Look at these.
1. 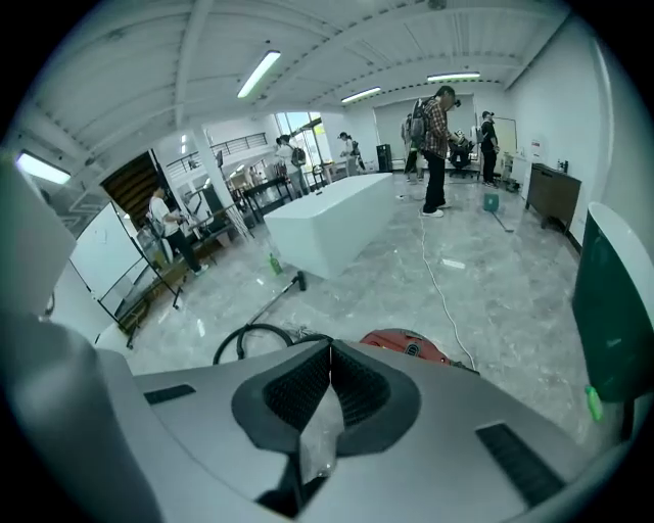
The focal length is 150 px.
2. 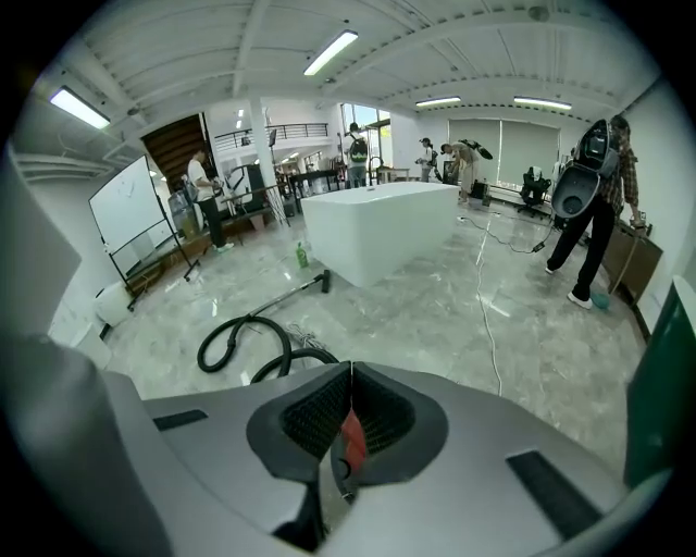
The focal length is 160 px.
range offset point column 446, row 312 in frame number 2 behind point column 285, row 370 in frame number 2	0.28 meters
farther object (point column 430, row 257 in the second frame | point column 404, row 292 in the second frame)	Point column 430, row 257 in the second frame
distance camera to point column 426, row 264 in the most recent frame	1.33 meters
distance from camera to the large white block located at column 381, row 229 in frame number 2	1.00 meters
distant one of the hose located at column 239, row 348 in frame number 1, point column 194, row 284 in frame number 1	Point column 194, row 284 in frame number 1
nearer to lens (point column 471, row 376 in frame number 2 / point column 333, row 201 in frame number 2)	Point column 471, row 376 in frame number 2
